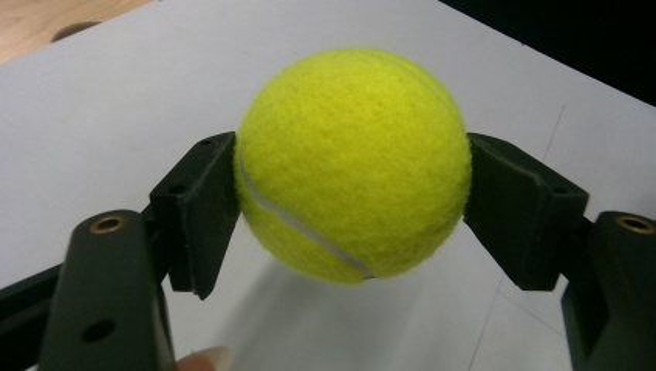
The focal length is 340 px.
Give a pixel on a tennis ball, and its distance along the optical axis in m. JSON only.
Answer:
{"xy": [353, 163], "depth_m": 0.064}

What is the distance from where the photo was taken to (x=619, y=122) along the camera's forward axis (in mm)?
269

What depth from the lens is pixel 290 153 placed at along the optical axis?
67mm

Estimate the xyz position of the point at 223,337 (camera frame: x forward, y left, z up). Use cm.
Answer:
(13.8, 4.3, -6.3)

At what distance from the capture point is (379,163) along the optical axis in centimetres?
6.5

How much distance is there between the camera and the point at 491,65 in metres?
0.283

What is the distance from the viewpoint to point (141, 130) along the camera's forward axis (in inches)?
7.39

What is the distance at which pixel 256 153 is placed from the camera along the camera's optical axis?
0.073 meters

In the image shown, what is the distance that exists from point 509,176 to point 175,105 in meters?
0.187

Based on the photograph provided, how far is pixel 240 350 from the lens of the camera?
136 mm

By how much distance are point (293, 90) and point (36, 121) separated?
18.7cm

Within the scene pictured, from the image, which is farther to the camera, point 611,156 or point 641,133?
point 641,133

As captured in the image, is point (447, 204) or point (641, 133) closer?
point (447, 204)

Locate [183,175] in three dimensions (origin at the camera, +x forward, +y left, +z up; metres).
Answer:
(0.079, 0.034, 0.002)

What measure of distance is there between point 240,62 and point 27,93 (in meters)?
0.123

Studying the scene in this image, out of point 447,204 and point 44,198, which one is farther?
point 44,198

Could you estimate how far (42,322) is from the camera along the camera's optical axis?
0.209 feet

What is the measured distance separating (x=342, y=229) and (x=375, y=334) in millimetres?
101
